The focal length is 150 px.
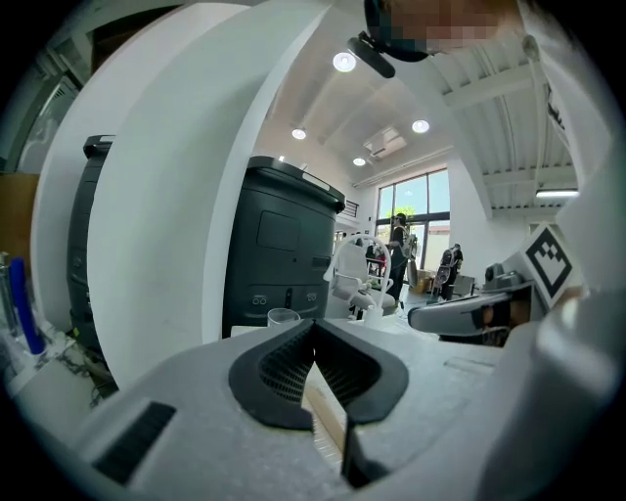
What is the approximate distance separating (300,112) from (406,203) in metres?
5.219

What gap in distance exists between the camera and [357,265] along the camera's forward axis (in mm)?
1495

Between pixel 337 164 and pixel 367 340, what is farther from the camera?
pixel 337 164

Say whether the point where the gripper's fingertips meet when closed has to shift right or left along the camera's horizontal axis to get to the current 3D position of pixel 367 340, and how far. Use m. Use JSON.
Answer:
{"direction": "right", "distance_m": 0.020}

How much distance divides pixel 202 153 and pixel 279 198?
361 mm

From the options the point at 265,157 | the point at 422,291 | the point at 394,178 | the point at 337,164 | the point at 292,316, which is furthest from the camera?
the point at 337,164

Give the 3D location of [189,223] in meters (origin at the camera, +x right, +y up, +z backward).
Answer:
(-0.155, 0.029, -0.153)

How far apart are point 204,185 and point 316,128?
627.8 centimetres

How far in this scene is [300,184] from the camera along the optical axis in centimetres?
51.8

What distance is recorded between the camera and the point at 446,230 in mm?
3820

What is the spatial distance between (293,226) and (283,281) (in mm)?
209

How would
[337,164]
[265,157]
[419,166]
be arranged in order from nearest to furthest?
[265,157]
[419,166]
[337,164]

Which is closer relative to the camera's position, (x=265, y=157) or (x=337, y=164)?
(x=265, y=157)

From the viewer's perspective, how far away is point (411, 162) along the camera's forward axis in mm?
4328

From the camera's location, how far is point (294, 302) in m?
0.574

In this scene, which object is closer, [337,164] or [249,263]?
[249,263]

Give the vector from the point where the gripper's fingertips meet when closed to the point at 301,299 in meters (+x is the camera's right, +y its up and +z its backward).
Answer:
(-0.054, -0.171, -0.483)

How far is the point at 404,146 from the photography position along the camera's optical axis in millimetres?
4301

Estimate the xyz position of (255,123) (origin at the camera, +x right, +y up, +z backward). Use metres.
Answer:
(-0.136, 0.294, -0.280)

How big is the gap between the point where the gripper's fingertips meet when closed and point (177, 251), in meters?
0.188

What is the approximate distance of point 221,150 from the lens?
16.1 cm

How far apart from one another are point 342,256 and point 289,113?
5.594m

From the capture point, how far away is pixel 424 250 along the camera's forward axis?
14.750 ft

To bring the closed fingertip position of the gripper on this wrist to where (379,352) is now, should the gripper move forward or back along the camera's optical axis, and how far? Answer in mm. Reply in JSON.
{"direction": "back", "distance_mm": 57}

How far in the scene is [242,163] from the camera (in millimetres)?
296

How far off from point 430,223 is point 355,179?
3875 mm

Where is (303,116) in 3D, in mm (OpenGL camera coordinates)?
(-317, 4556, -4203)
